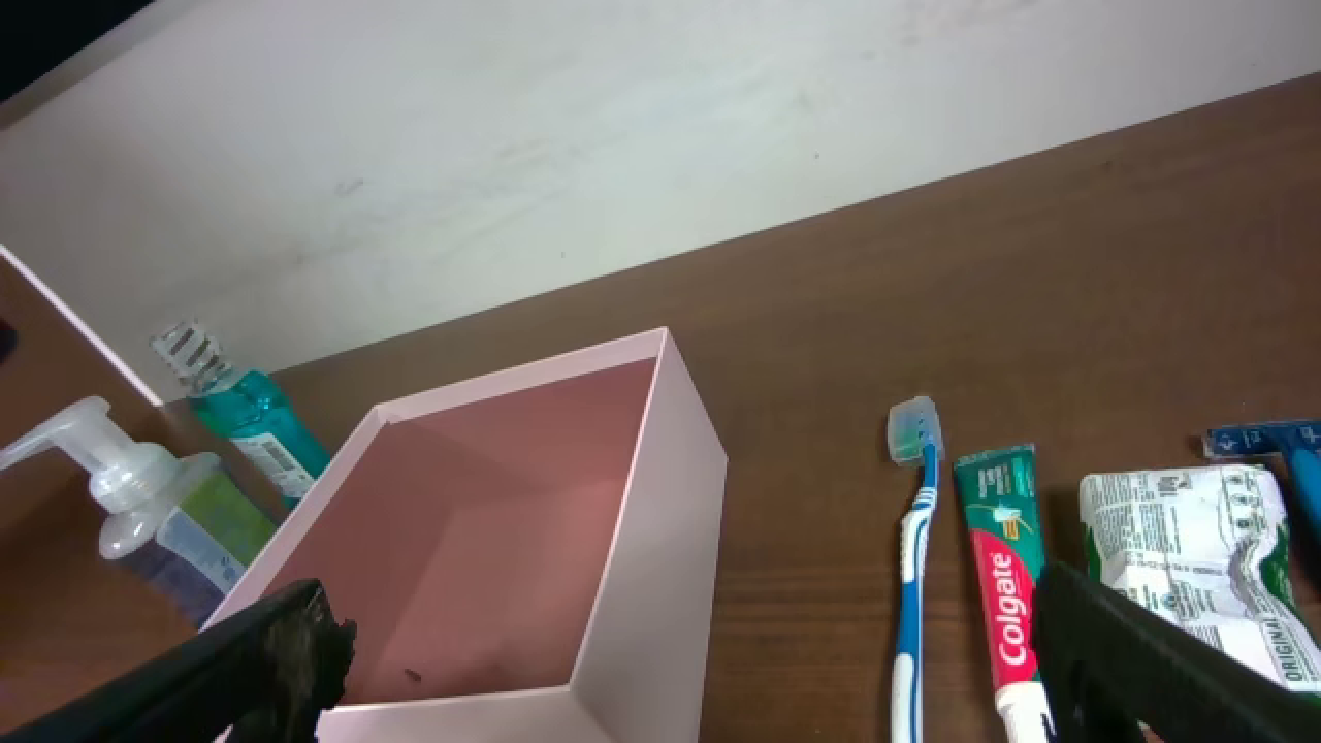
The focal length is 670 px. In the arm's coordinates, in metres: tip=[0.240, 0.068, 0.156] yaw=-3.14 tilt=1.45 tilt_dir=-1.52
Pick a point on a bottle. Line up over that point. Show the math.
Bottle: at (236, 399)
Spot straight below the gripper: below the picture
Offset right in the picture ≈ -0.305 m
Offset up in the picture ≈ 0.279 m
Picture right, in the arm's axes = (cos(yaw), sin(yaw)) = (cos(-3.14), sin(-3.14)) = (-1.000, -0.002)
Picture up, in the arm's axes = (-sin(yaw), cos(yaw)) = (0.002, -1.000)
Move = offset right * picture right + offset up * picture up = -0.305 * (-1.000, -0.002) + 0.279 * (0.002, -1.000) = (0.306, -0.278) m
Goal = tip + move = (0.240, 0.068) + (0.306, -0.278) = (0.546, -0.210) m
Length of the move = sqrt(0.306^2 + (-0.278)^2) = 0.413 m
Lined up already (within 0.02 m)? 0.413 >= 0.02, so no
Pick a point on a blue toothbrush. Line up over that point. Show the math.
Blue toothbrush: at (915, 442)
Spot straight below the gripper: below the picture
Offset right in the picture ≈ 0.069 m
Offset up in the picture ≈ 0.191 m
Picture right, in the arm's axes = (cos(yaw), sin(yaw)) = (cos(-3.14), sin(-3.14)) = (-1.000, -0.002)
Picture up, in the arm's axes = (-sin(yaw), cos(yaw)) = (0.002, -1.000)
Move = offset right * picture right + offset up * picture up = 0.069 * (-1.000, -0.002) + 0.191 * (0.002, -1.000) = (-0.069, -0.191) m
Goal = tip + move = (0.240, 0.068) + (-0.069, -0.191) = (0.171, -0.123) m
Length of the move = sqrt((-0.069)^2 + (-0.191)^2) = 0.203 m
Lined up already (within 0.02 m)? 0.203 >= 0.02, so no
